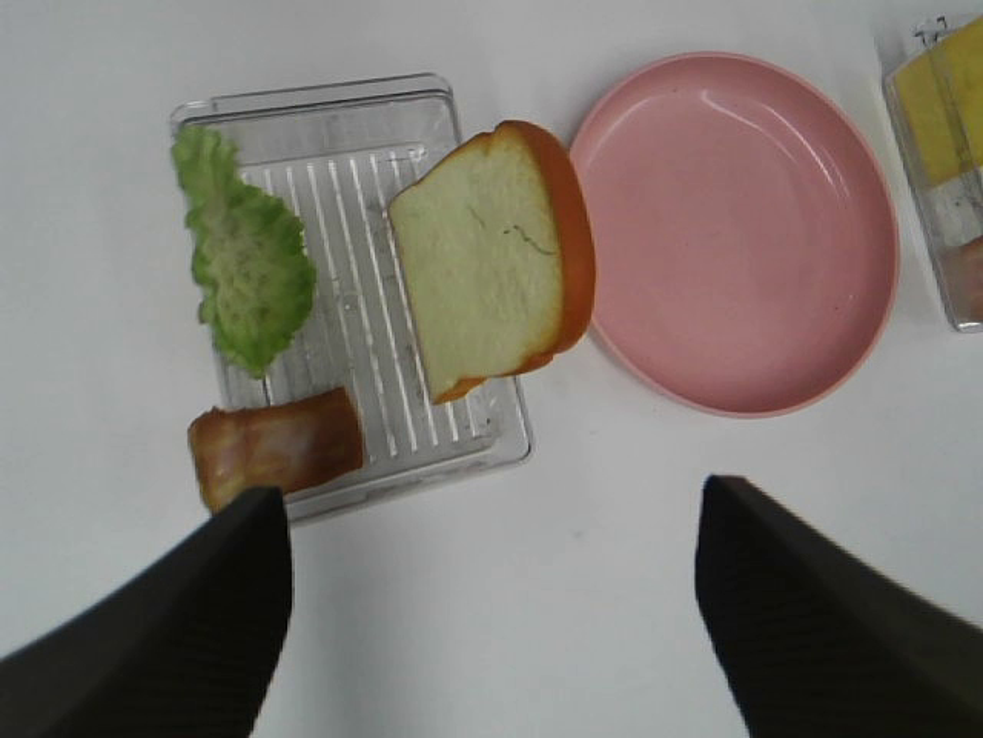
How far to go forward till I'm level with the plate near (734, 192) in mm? 354 millimeters.
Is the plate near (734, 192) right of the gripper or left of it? Right.
